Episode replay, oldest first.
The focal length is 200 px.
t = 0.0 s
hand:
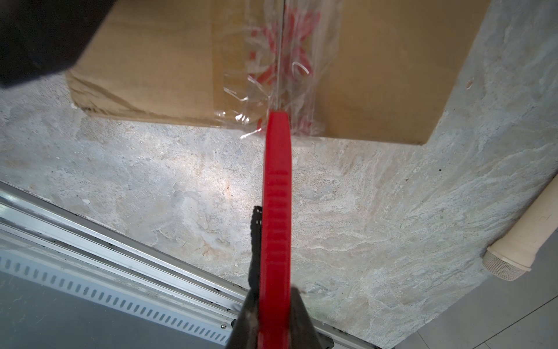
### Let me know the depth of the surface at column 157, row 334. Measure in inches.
14.1 inches

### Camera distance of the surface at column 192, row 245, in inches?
11.5 inches

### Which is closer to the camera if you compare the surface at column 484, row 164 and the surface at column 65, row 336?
The surface at column 484, row 164

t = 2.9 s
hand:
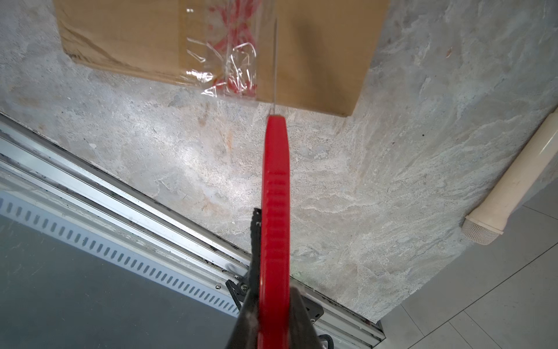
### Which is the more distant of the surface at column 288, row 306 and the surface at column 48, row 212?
The surface at column 48, row 212

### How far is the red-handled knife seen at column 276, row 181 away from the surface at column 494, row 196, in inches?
18.3 inches

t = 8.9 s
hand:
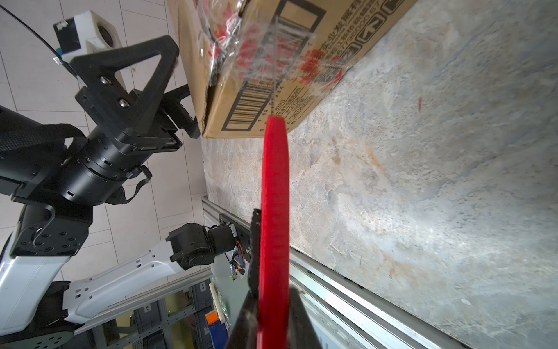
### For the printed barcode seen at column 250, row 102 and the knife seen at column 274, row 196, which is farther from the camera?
The printed barcode

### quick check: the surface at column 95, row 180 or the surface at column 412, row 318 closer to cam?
The surface at column 412, row 318

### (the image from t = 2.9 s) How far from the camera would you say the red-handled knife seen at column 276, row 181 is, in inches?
3.1 inches

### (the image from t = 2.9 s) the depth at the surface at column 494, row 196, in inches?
13.2 inches

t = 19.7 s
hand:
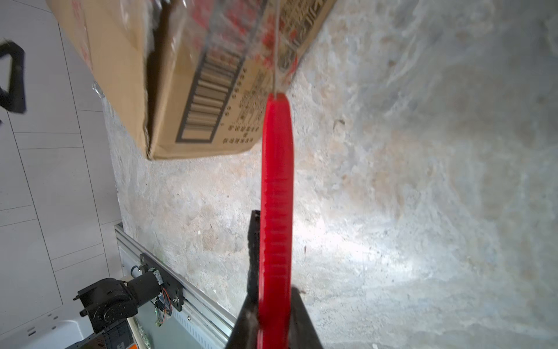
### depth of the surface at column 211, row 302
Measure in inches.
15.4 inches

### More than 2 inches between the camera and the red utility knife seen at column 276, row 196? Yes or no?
Yes

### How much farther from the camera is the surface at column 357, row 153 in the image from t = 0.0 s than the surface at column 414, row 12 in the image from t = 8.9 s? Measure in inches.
4.2 inches

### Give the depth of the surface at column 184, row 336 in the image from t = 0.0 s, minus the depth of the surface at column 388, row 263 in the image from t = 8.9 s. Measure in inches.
6.7 inches

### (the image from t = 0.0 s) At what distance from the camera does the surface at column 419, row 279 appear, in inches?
14.3 inches

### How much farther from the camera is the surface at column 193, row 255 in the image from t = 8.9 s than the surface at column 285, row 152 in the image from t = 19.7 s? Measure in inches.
13.6 inches

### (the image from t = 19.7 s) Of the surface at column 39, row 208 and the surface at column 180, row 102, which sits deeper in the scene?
The surface at column 39, row 208

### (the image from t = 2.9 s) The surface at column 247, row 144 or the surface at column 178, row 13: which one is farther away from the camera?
The surface at column 247, row 144

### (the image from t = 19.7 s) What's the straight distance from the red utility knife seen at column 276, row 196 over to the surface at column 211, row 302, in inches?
15.8 inches

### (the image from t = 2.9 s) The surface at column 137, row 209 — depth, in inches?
11.9 inches

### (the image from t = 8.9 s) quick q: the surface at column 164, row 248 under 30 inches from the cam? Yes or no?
Yes

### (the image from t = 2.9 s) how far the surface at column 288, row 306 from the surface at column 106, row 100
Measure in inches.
12.0 inches

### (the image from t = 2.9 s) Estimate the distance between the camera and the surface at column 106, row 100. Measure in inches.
9.6 inches

